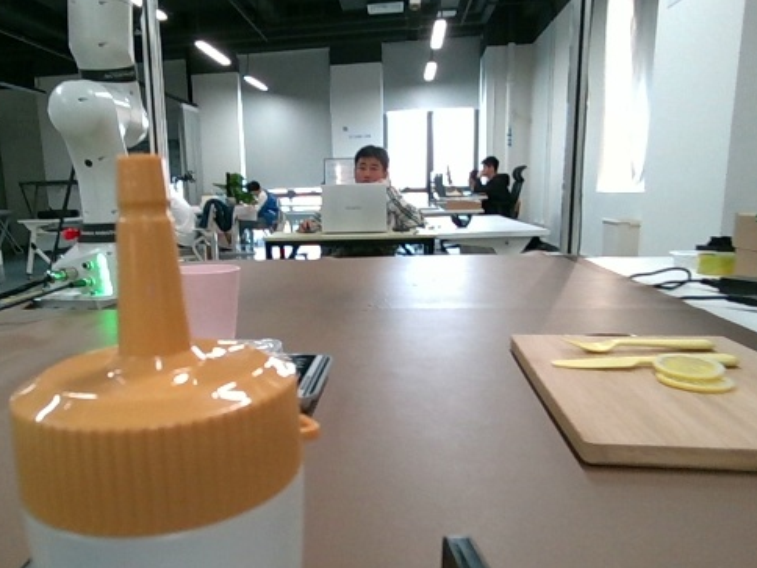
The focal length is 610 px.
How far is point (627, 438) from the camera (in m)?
0.42
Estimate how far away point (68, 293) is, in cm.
111.7
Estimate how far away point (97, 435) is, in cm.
9.9
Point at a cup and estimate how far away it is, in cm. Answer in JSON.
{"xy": [208, 284], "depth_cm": 55.9}
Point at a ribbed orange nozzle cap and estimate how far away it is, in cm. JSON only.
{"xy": [157, 434], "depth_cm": 9.9}
